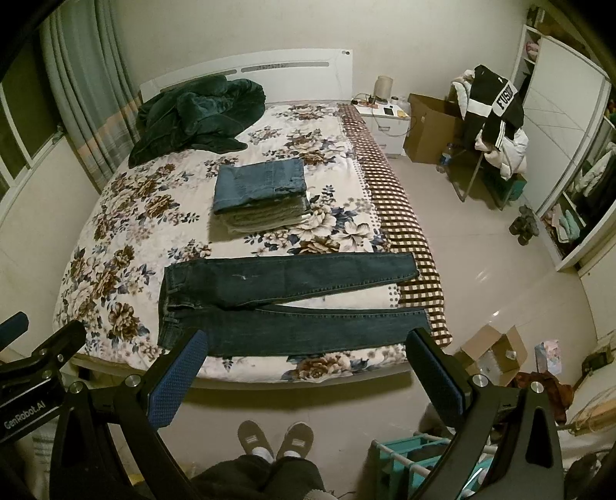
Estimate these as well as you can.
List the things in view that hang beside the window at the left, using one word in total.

Curtain

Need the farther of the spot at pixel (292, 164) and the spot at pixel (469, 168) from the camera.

spot at pixel (469, 168)

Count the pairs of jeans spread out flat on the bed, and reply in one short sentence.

There is one pair of jeans spread out flat on the bed.

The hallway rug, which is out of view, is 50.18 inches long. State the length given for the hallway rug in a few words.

50.18 inches

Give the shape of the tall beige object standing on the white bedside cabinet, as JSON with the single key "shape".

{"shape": "cylinder"}

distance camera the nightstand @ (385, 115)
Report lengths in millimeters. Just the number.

1466

